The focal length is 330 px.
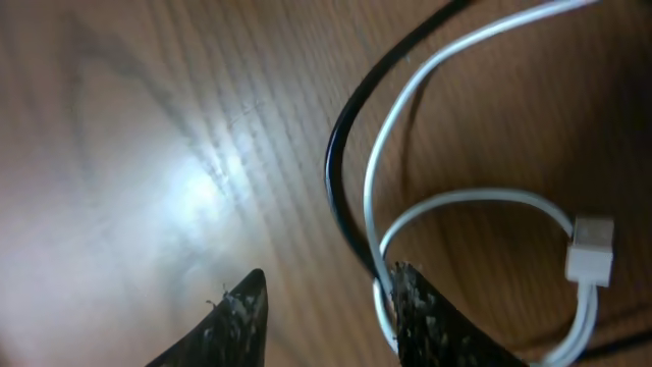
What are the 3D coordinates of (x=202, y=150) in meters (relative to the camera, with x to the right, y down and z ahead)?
(-0.057, -0.015, 0.155)

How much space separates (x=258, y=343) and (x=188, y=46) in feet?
0.416

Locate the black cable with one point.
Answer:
(346, 133)

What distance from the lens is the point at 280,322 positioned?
0.169 meters

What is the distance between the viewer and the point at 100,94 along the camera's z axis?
0.158 m

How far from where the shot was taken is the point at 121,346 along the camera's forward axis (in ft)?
0.619

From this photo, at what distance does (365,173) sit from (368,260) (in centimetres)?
4.1

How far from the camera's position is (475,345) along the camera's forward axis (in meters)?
0.056

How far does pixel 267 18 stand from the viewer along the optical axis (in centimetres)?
13.8

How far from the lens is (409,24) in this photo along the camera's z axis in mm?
130

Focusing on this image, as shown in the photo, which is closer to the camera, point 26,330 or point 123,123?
point 123,123

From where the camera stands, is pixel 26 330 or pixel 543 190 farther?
pixel 26 330

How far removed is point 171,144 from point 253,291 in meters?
0.106

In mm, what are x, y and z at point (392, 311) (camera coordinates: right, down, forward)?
(33, 62, 157)

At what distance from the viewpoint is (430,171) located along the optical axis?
0.463 feet

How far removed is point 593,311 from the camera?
143 millimetres

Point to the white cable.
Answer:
[409, 92]

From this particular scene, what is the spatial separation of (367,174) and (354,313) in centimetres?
6.9

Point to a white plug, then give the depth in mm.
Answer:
[590,250], 138 mm

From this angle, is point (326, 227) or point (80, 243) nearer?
point (326, 227)
